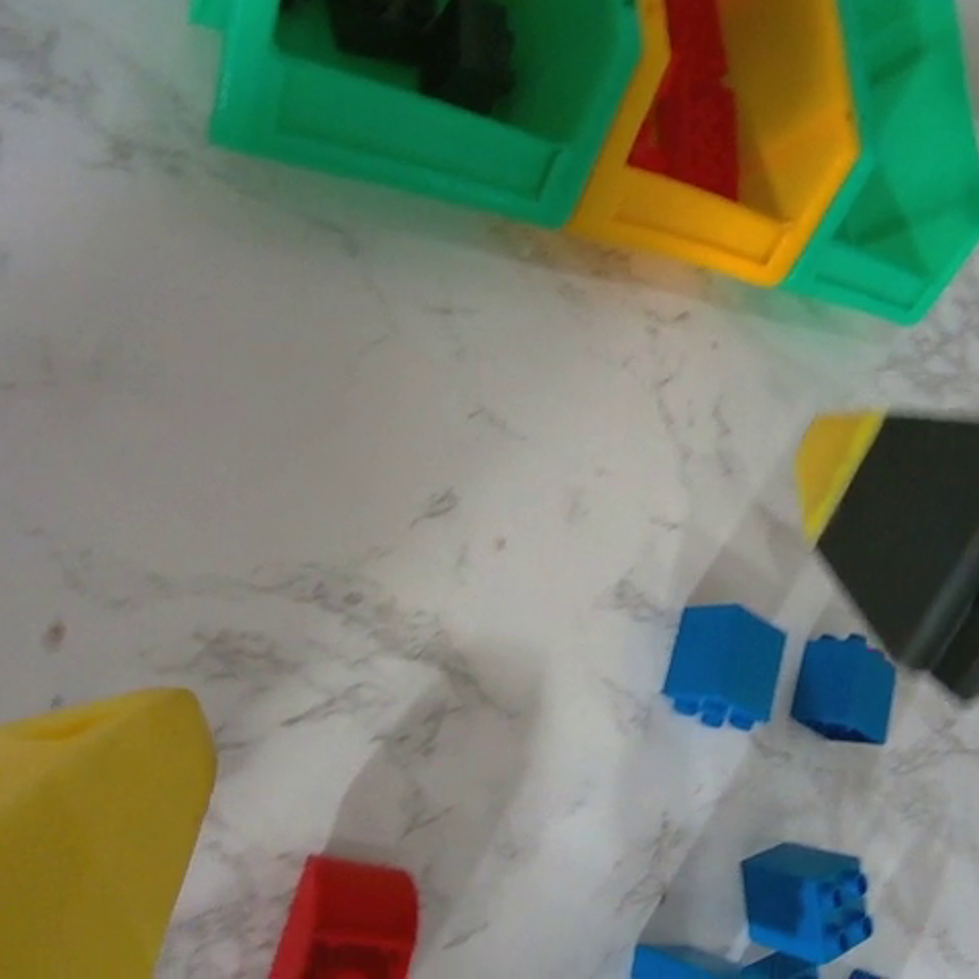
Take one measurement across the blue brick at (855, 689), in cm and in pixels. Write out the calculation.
Actual size: about 4.3 cm
Edges: (798, 680), (892, 695)
Size in pixels = sqrt((892 - 798)^2 + (695 - 680)^2) = 95 px
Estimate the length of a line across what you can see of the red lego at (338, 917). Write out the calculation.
Actual size: about 3.4 cm
Edges: (288, 917), (417, 917)
Size in pixels = 417 - 288 = 129 px
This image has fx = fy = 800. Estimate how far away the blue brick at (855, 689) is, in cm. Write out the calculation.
Distance = focal length * actual size / size in pixels = 800 * 4.3 / 95 = 36.2 cm
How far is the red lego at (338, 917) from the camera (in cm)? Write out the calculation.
Distance = focal length * actual size / size in pixels = 800 * 3.4 / 129 = 21.1 cm
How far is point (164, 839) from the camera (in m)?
0.087
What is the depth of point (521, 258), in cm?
31.6
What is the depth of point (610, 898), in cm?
29.2
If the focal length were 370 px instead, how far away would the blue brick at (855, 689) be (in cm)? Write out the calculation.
Distance = focal length * actual size / size in pixels = 370 * 4.3 / 95 = 16.7 cm
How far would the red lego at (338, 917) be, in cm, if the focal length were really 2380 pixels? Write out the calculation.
Distance = focal length * actual size / size in pixels = 2380 * 3.4 / 129 = 62.7 cm
